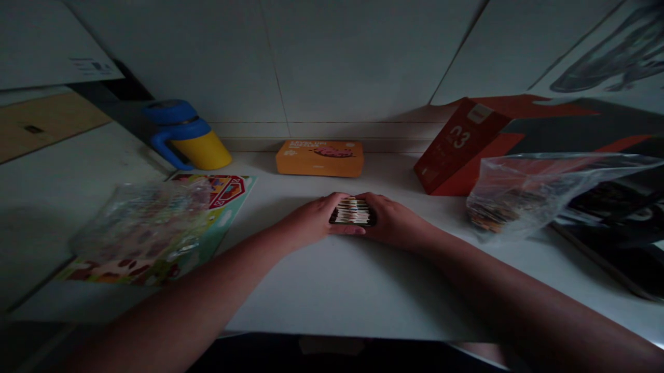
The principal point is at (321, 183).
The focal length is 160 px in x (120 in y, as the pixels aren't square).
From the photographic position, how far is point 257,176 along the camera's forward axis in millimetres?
440

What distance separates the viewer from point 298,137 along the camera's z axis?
1.612 feet

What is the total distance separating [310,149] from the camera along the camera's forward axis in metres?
0.433

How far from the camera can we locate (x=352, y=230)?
26.4cm

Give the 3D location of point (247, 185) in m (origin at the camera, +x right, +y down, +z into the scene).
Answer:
(-0.190, 0.006, 0.412)

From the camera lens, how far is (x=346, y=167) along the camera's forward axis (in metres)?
0.405

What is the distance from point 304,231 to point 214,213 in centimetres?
23.2

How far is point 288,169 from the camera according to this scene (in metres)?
0.420

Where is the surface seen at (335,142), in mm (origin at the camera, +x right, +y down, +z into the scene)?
(39, -159, 461)

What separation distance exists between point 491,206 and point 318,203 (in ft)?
1.024

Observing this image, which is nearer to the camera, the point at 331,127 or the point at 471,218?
the point at 471,218

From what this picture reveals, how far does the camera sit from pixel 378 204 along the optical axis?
26.9 cm

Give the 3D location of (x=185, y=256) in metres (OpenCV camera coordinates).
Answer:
(-0.239, 0.167, 0.282)

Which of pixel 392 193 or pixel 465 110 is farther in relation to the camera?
pixel 392 193

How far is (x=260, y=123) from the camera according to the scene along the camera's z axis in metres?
0.446

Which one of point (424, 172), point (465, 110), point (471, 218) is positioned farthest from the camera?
point (424, 172)

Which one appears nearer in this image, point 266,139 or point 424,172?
point 424,172

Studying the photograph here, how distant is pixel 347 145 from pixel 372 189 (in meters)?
0.175

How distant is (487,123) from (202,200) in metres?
0.556

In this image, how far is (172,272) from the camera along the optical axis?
0.864ft

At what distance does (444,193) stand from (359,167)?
19.8cm

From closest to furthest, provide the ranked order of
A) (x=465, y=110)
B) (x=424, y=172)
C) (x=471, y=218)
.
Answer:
1. (x=465, y=110)
2. (x=471, y=218)
3. (x=424, y=172)

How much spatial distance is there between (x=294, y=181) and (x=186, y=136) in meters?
0.282
